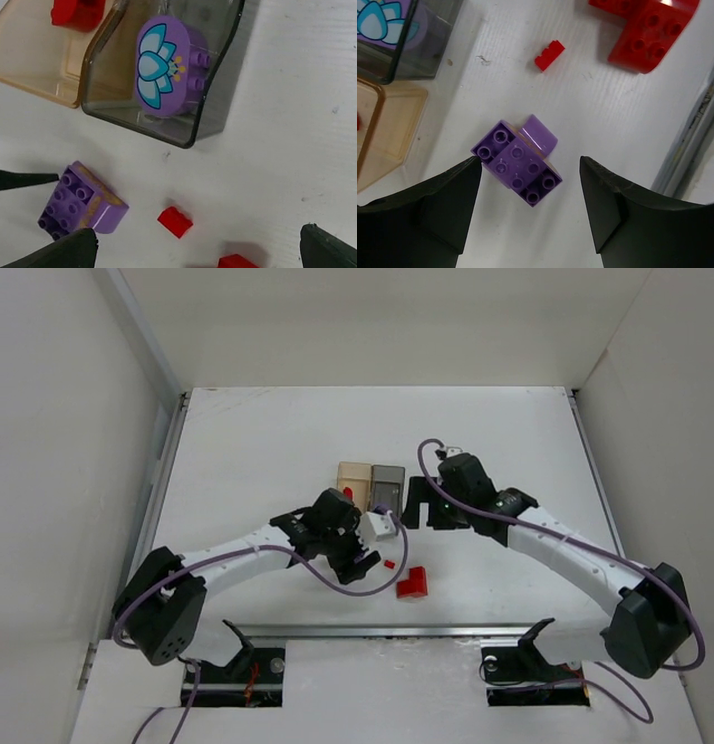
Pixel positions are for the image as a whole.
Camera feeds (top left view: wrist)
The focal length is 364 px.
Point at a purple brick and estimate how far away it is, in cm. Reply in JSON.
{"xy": [82, 202], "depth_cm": 27.5}
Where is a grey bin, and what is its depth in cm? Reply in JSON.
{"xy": [221, 55], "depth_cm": 20.4}
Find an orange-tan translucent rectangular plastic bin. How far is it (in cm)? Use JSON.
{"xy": [24, 55], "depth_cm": 26.4}
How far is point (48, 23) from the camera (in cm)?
27.4
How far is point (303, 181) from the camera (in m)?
0.253
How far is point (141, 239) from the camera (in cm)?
31.1
